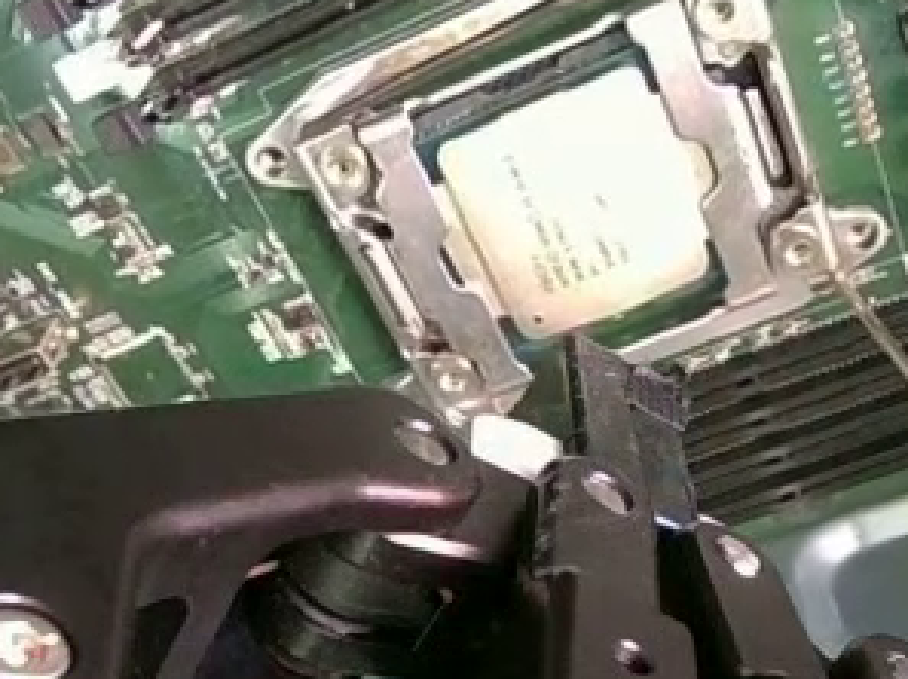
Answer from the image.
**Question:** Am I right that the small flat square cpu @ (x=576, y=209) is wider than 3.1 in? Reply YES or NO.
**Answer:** NO

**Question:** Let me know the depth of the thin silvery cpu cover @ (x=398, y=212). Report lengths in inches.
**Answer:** 8.5 in

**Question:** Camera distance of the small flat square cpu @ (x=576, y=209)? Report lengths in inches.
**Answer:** 8.5 in

